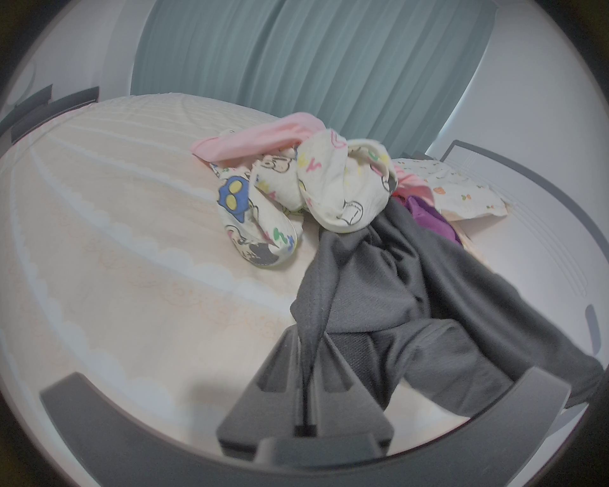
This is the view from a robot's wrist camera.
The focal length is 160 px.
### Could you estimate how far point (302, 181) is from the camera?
0.116 m

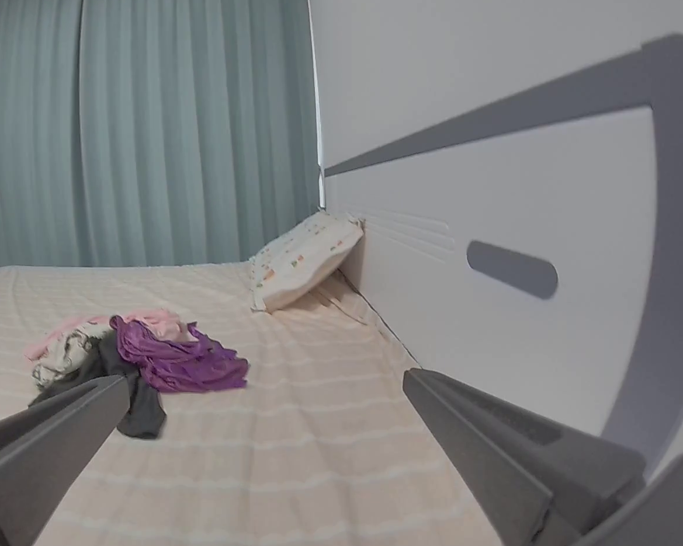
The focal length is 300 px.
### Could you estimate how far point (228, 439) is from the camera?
0.418 m

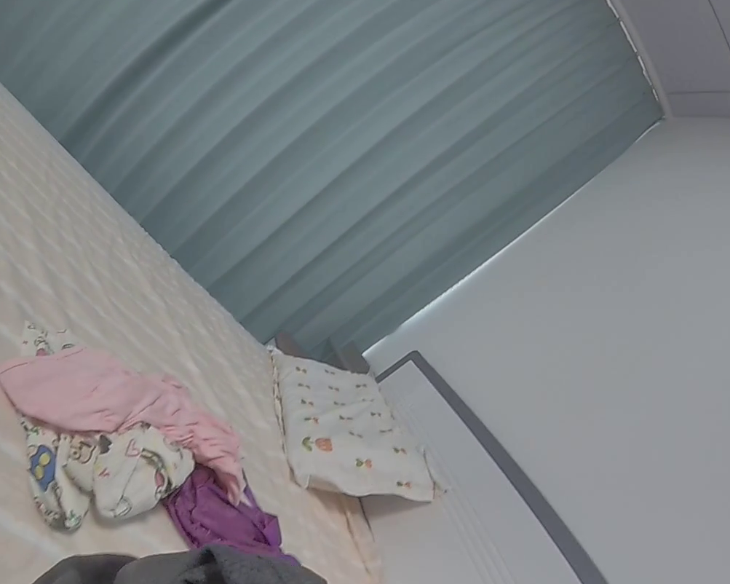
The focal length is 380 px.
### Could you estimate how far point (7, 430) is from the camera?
0.263 m

